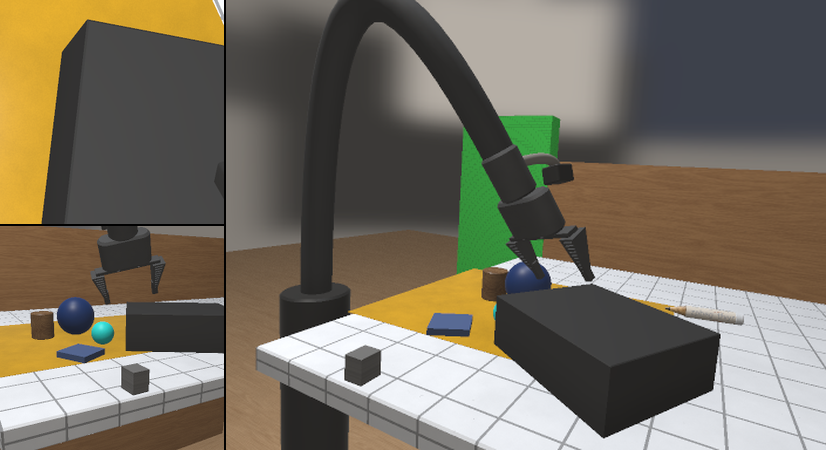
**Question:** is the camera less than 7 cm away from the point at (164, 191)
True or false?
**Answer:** False

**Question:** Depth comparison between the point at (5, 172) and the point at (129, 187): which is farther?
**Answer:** The point at (5, 172) is further.

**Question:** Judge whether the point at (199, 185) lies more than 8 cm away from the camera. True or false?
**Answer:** True

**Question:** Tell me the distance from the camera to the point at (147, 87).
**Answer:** That's 14.7 cm.

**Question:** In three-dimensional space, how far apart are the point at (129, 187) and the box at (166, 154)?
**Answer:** Straight line: 2.1 cm.

